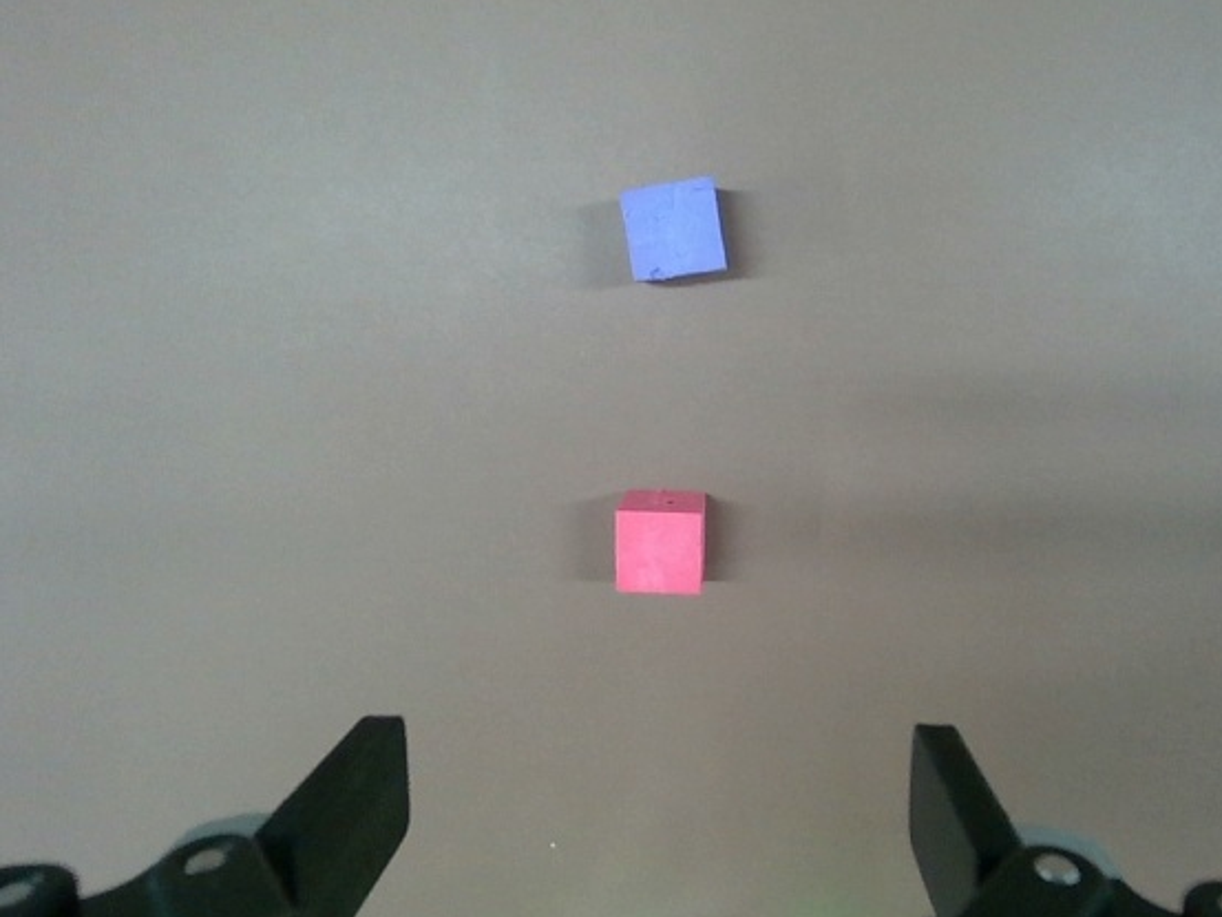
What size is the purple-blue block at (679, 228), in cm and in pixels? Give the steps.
True size ≈ 5.9 cm
Endpoints: (628, 237), (718, 223)
Size in the image = sqrt((718 - 628)^2 + (237 - 223)^2) = 91 px
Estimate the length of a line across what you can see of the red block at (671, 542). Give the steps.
True size ≈ 6.0 cm
Endpoints: (617, 542), (703, 542)
Size in the image = 703 - 617 = 86 px
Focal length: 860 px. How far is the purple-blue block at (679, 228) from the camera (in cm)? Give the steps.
Depth = focal length * true size / size in the image = 860 * 5.9 / 91 = 55.8 cm
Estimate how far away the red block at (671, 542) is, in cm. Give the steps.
Depth = focal length * true size / size in the image = 860 * 6.0 / 86 = 60.0 cm
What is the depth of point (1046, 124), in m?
0.591
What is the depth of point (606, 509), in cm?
64.9
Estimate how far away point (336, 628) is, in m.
0.672
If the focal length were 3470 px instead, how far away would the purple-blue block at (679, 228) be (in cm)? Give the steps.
Depth = focal length * true size / size in the image = 3470 * 5.9 / 91 = 225.0 cm
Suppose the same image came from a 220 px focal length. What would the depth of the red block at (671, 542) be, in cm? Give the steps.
Depth = focal length * true size / size in the image = 220 * 6.0 / 86 = 15.3 cm
